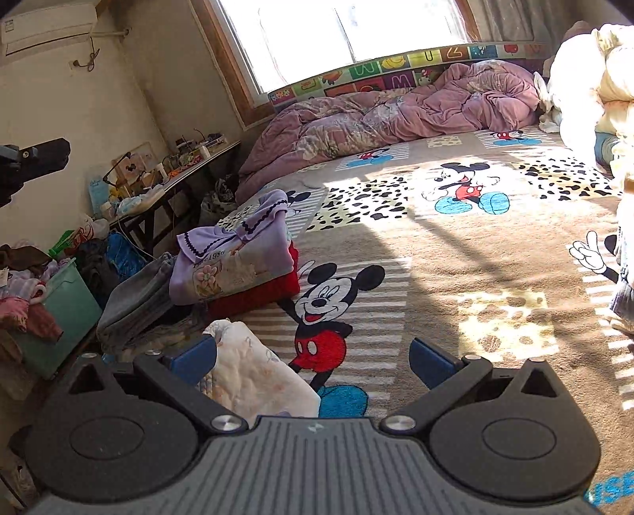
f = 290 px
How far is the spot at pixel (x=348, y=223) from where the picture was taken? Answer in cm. It's about 74.4 cm away.
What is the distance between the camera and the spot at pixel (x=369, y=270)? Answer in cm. The camera is 54.6 cm from the spot at pixel (x=369, y=270).
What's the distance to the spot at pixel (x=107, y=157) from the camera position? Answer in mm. Close to 1507 mm.
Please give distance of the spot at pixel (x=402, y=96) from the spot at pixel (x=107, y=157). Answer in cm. Around 184.6 cm.
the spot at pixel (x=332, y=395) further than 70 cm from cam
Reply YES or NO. NO
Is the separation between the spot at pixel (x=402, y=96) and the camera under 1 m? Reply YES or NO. NO
